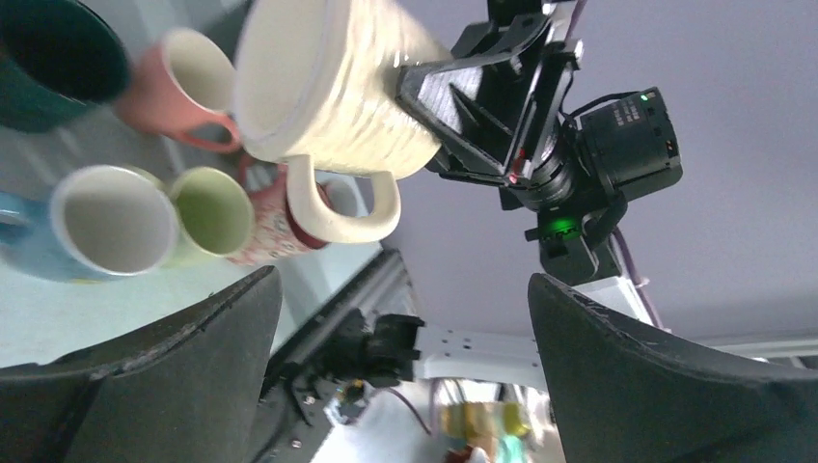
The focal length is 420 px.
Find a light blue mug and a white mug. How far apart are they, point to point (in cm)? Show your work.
Light blue mug: pixel (95, 235), depth ≈ 33.8 cm
White mug: pixel (322, 120), depth ≈ 17.4 cm
Gap in the image plane ≈ 22.9 cm
Depth gap = 33.8 − 17.4 = 16.4 cm
Straight-line distance = √(gap in the image plane² + depth gap²) = √(22.9² + 16.4²) = 28.2 cm
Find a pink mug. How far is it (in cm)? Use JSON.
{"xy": [175, 100], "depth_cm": 37.6}
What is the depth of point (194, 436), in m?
0.09
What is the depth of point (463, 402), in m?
0.92
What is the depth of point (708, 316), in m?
0.72
